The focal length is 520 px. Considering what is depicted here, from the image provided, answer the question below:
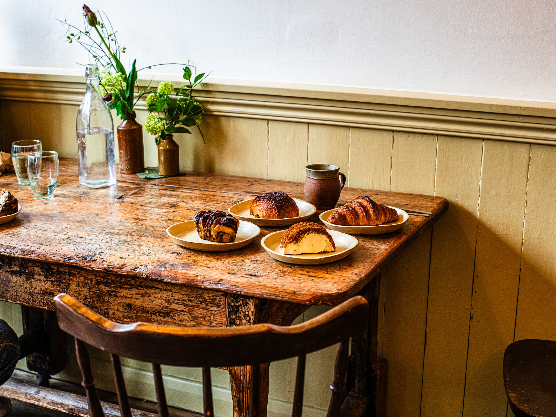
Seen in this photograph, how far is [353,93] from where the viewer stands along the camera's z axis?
4.75ft

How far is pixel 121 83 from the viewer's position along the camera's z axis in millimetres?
1573

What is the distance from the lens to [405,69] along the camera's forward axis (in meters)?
1.44

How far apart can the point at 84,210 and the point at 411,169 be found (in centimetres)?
89

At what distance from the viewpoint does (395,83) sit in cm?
145

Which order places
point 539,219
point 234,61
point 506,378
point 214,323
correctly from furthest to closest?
1. point 234,61
2. point 539,219
3. point 506,378
4. point 214,323

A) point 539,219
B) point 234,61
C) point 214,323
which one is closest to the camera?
point 214,323

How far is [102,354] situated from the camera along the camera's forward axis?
1.99 meters

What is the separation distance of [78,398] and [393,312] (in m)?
0.98

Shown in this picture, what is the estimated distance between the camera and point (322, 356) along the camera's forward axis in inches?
66.4

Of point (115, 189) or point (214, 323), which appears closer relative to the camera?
point (214, 323)

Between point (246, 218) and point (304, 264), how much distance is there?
0.84 feet

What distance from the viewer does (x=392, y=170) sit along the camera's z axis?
1490mm

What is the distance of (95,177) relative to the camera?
1.53 meters

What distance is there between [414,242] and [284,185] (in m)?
0.42

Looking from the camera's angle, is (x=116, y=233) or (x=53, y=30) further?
(x=53, y=30)

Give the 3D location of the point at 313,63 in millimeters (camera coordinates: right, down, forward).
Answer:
(106, -431, 1535)

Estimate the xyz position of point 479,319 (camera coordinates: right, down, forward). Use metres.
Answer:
(0.58, 0.32, 1.49)

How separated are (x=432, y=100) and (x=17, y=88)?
1488mm

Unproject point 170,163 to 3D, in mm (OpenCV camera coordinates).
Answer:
(-335, -140, 1615)

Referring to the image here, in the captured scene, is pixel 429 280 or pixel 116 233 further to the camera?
pixel 429 280

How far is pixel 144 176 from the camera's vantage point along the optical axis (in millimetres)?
1630

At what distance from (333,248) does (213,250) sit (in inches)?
9.4
